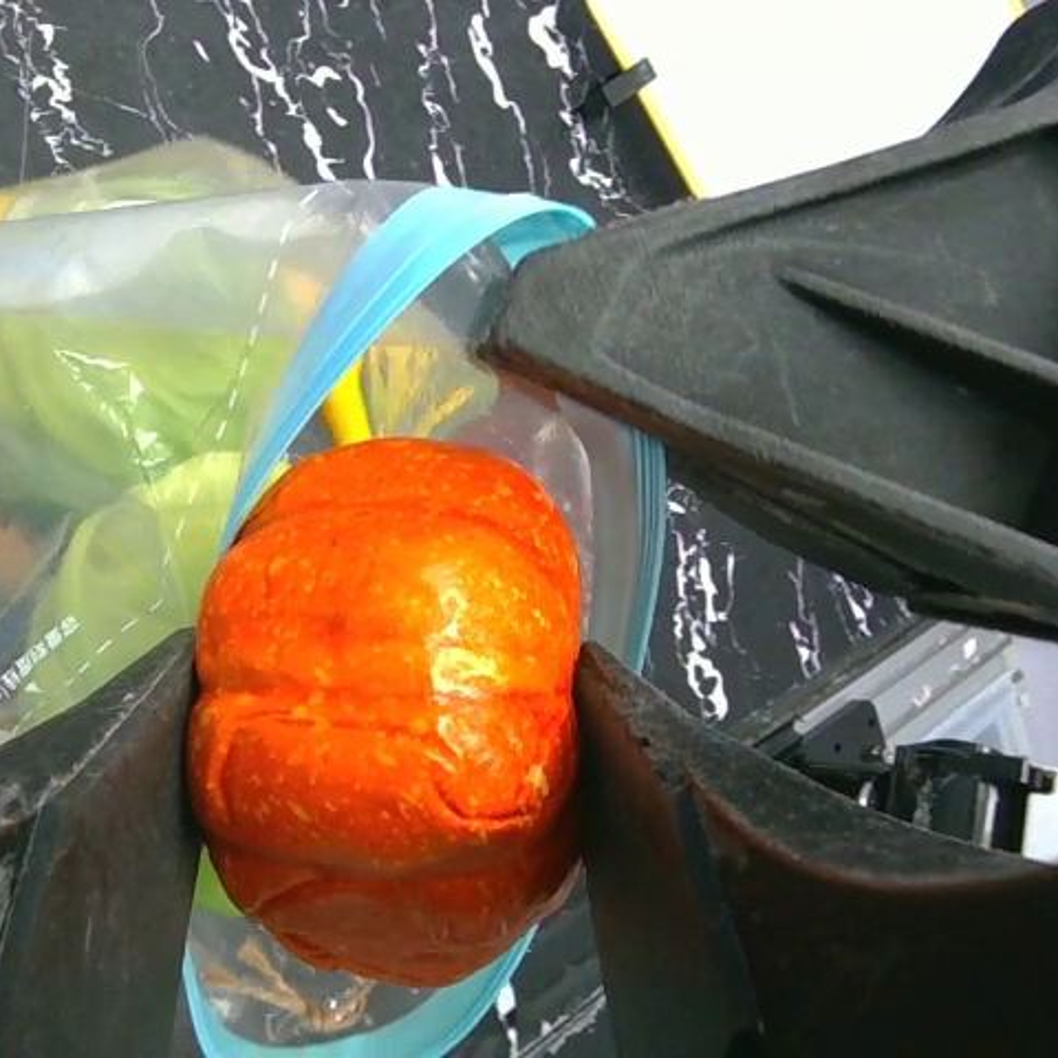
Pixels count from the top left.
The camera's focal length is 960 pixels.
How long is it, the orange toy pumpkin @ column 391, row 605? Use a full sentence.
The object referred to as the orange toy pumpkin @ column 391, row 605 is roughly 7.2 cm long.
